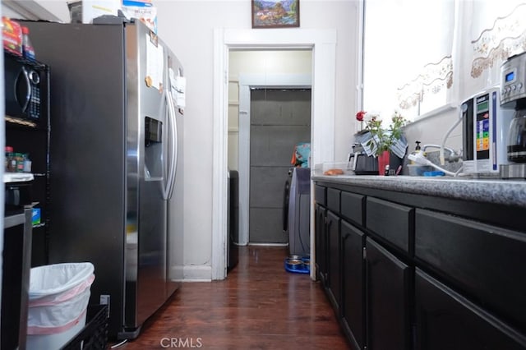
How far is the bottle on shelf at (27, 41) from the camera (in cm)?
131.4
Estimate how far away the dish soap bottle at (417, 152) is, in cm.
147.9
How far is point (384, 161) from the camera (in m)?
1.830
